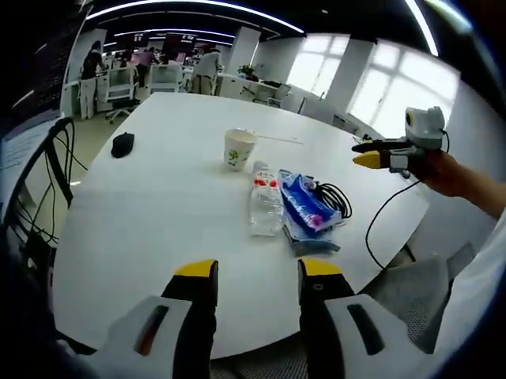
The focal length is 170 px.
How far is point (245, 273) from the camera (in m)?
0.22
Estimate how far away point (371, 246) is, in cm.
32.7
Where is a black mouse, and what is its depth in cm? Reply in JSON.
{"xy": [122, 142], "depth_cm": 29.4}
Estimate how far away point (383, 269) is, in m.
0.28
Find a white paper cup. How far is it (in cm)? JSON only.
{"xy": [239, 141], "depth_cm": 33.5}
